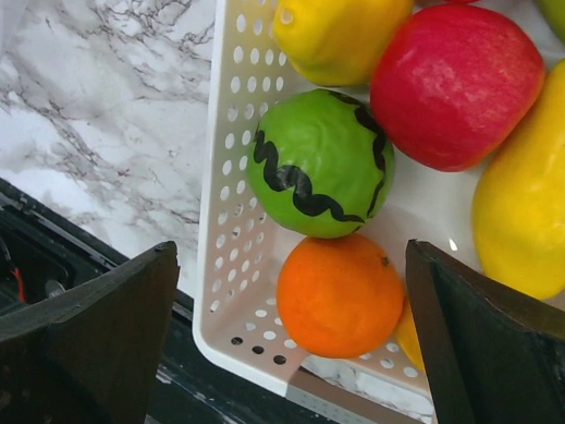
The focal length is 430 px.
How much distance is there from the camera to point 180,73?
31.4 cm

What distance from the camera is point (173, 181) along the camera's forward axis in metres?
0.346

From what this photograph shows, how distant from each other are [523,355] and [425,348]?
6.2 centimetres

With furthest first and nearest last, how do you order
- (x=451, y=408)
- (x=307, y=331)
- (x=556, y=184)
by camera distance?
(x=307, y=331) → (x=556, y=184) → (x=451, y=408)

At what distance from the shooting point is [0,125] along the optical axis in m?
0.420

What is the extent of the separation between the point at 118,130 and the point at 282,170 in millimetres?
207

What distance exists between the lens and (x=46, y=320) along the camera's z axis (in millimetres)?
85

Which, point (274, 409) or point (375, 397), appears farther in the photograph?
point (274, 409)

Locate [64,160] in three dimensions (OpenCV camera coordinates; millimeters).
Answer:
(-196, -47, 395)

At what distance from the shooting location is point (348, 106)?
211 mm

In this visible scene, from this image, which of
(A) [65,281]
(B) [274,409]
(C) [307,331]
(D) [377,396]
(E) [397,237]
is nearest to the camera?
(C) [307,331]

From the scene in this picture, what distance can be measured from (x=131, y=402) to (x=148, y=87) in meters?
0.268

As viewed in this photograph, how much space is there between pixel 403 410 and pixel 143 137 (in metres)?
0.289

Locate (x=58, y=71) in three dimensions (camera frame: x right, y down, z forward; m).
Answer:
(-0.190, -0.119, 0.367)

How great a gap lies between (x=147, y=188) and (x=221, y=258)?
0.445 ft

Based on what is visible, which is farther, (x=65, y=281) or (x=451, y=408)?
(x=65, y=281)

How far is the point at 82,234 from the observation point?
41.4cm

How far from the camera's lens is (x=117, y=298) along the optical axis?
0.105 m

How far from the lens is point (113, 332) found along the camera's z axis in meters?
0.104

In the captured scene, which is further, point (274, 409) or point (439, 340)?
point (274, 409)

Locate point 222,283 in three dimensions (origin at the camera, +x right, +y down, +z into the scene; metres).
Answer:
(-0.036, 0.044, 0.266)

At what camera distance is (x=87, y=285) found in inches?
4.27

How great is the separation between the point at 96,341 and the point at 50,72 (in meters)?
0.350
